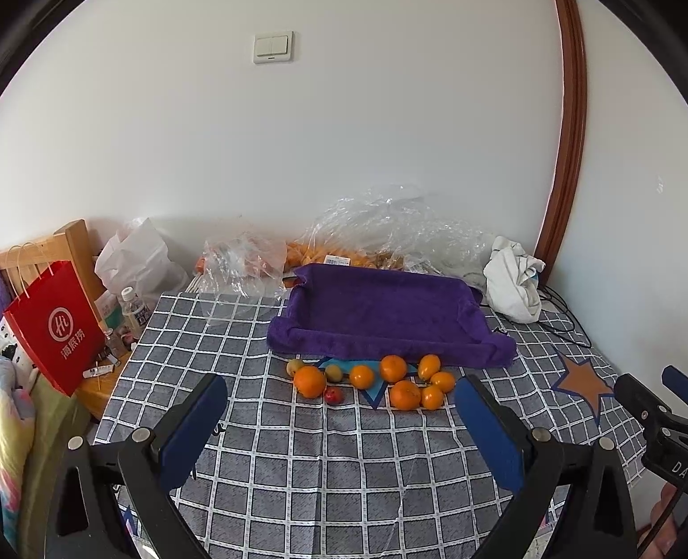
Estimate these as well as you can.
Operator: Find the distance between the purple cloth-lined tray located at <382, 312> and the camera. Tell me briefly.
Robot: 49.3 cm or so.
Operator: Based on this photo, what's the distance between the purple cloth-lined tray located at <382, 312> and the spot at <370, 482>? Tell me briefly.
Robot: About 30.5 cm.
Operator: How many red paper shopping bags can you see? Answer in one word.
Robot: One
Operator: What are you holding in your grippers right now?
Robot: Nothing; they're empty.
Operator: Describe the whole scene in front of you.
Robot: A table with a grey checked, star-patterned cover stands against a pale wall, with a purple cloth-lined tray and a group of mostly orange fruit on it. Clear plastic bags and a white bundled cloth lie towards the back, and a red shopping bag is off to the left. Black robot arms with blue-padded grippers reach in from the bottom of the view.
